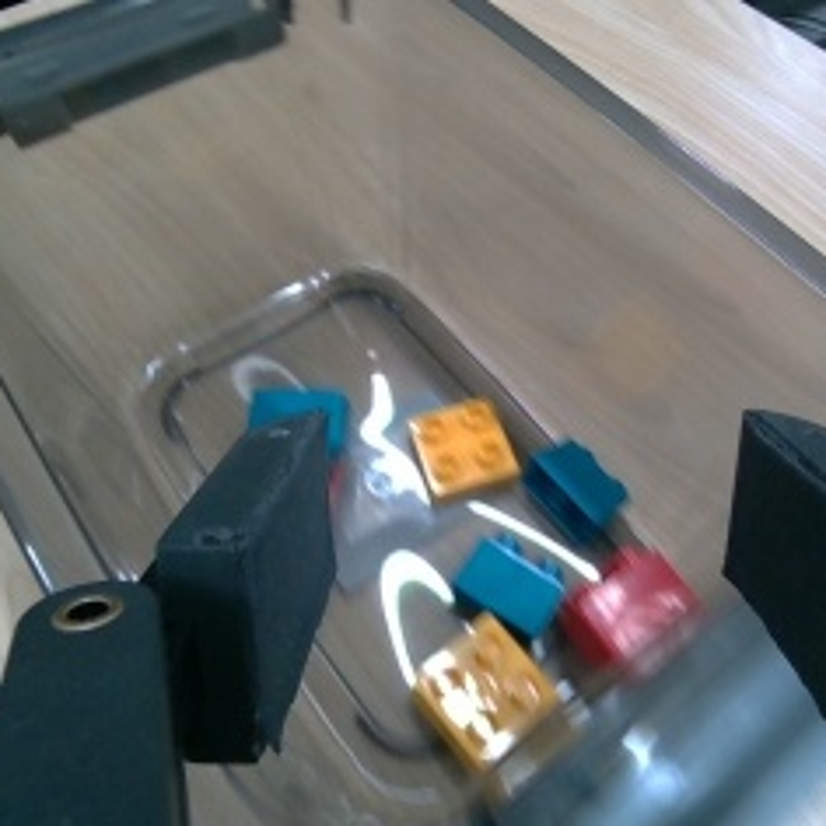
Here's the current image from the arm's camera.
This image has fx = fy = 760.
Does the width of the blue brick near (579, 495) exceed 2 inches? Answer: No.
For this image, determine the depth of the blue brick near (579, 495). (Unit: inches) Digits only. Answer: 10
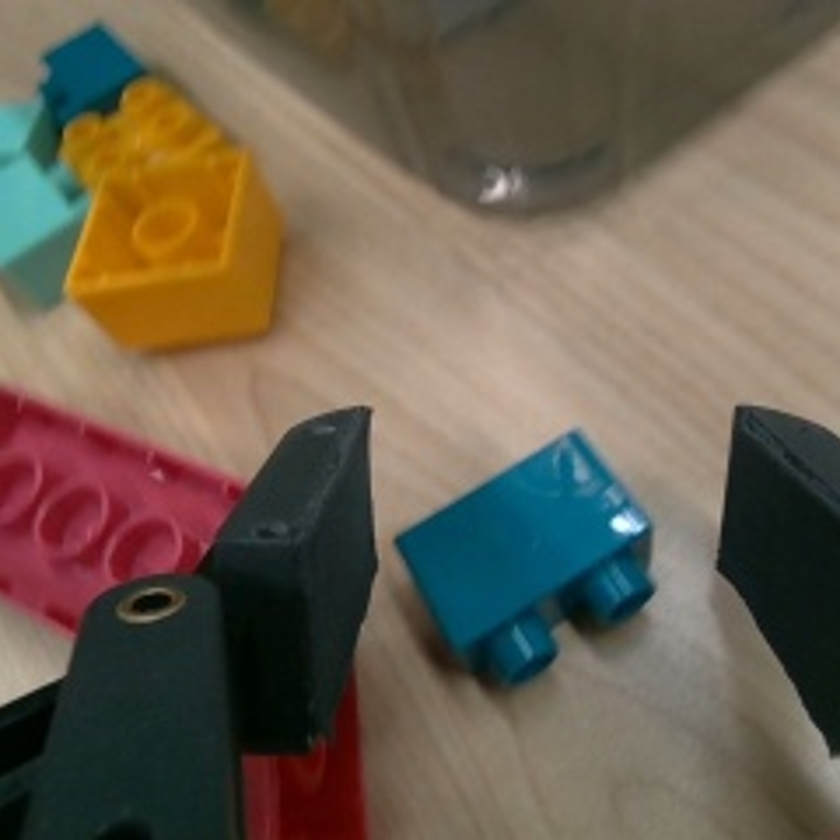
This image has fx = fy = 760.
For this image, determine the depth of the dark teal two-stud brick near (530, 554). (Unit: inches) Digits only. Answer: 4
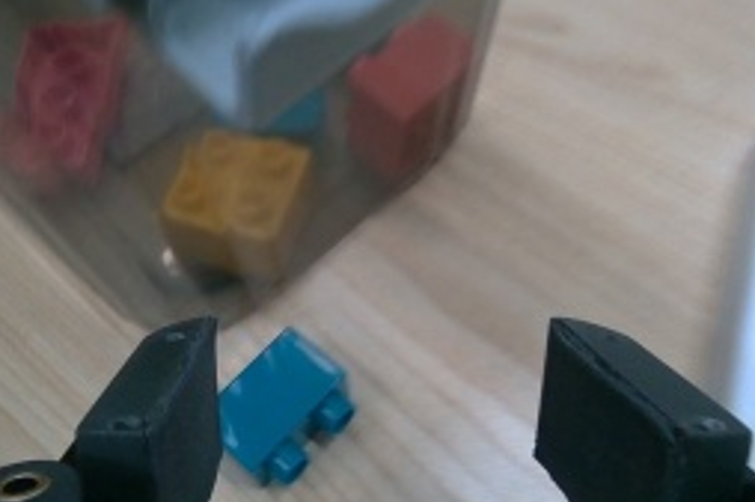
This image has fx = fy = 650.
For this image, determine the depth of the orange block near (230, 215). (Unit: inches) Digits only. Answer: 5
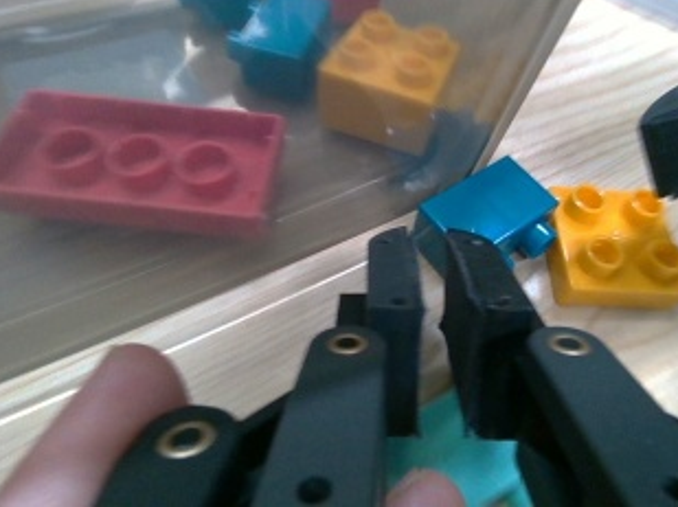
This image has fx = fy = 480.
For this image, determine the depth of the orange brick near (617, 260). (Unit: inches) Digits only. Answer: 5
